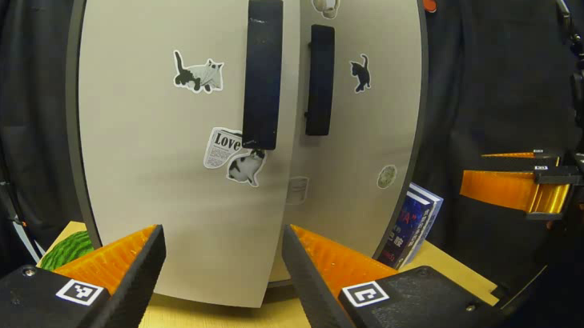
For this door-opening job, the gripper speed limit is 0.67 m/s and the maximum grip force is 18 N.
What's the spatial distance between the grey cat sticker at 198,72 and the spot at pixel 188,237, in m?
0.212m
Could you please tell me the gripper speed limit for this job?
The gripper speed limit for this job is 0.67 m/s.
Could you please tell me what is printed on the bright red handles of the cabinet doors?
The handles are black, not red.
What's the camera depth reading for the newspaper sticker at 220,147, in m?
0.241m
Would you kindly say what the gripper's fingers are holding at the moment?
Nothing; the fingers are open and empty.
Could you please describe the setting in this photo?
A pale cabinet with two doors stands on a light wooden surface, with dark curtain-like fabric behind it.
